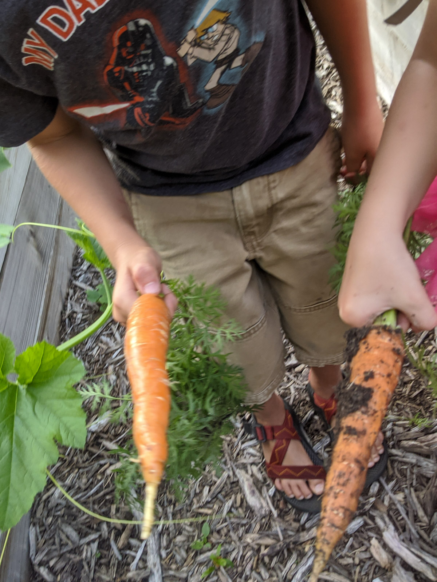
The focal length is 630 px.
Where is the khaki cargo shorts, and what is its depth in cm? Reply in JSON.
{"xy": [262, 260], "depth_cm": 77.9}
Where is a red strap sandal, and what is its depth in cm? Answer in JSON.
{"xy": [280, 451], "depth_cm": 91.6}
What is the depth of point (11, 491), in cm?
77.9
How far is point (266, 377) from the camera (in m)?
0.820
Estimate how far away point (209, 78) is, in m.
0.631
